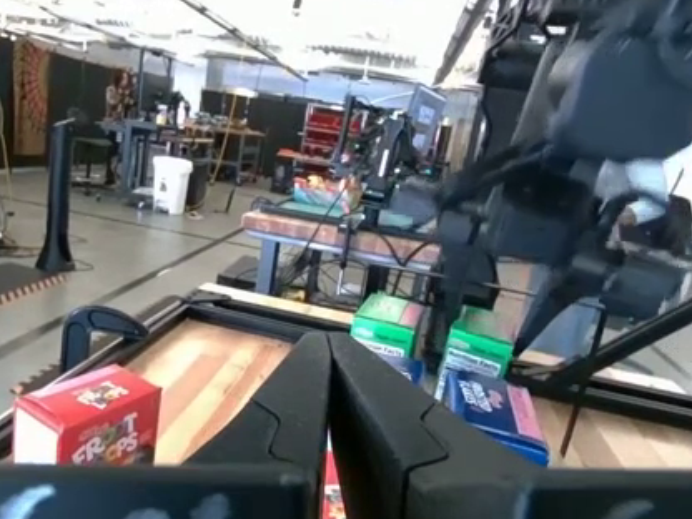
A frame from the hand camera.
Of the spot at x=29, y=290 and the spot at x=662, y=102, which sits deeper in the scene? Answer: spot at x=29, y=290
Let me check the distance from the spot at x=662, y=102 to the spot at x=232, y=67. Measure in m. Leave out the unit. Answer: 5.52
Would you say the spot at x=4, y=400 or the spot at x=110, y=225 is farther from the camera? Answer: spot at x=110, y=225
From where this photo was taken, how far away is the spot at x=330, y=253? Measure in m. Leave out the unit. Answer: 1.81
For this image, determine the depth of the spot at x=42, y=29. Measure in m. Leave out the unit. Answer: 4.92
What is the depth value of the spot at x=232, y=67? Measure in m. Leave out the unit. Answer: 5.31
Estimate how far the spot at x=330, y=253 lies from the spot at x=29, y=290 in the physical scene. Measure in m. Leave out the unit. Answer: 2.23
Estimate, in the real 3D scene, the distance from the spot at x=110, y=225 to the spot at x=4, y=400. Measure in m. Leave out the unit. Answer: 3.16
